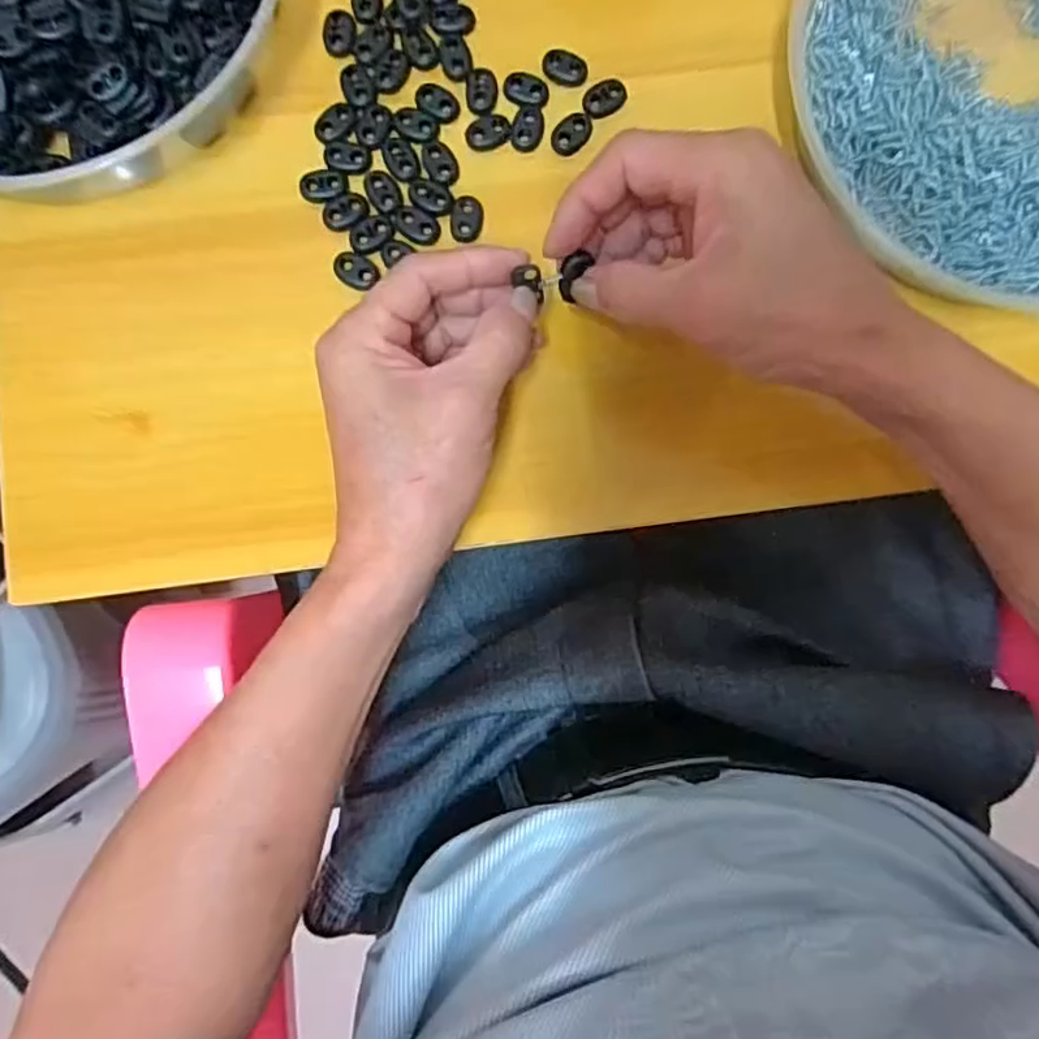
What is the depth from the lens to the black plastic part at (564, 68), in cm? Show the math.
Edges: (541, 67), (587, 67)
Physical span across the line of sight: about 2.2 cm
Span in the image = 587 - 541 = 46 px
Focal length: about 750 px
Depth = focal length * physical span / span in the image = 750 * 2.2 / 46 = 35.9 cm
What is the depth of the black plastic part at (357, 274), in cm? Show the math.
Edges: (334, 272), (380, 272)
Physical span across the line of sight: about 2.2 cm
Span in the image = 380 - 334 = 46 px
Depth = focal length * physical span / span in the image = 750 * 2.2 / 46 = 35.9 cm
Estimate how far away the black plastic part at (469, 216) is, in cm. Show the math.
Edges: (466, 195), (466, 243)
Physical span across the line of sight: about 2.3 cm
Span in the image = 243 - 195 = 48 px
Depth = focal length * physical span / span in the image = 750 * 2.3 / 48 = 35.9 cm
